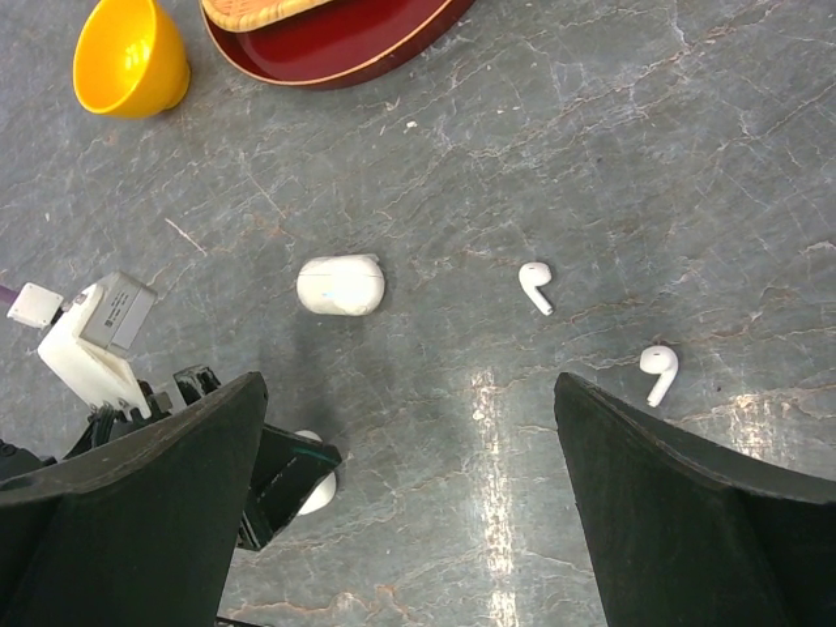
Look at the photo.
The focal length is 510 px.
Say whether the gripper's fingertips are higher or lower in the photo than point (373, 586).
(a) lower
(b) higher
(b)
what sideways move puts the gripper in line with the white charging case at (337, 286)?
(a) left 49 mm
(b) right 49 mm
(a)
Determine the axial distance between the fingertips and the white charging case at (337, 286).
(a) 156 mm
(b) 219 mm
(a)
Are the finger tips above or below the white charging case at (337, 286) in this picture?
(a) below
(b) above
(a)
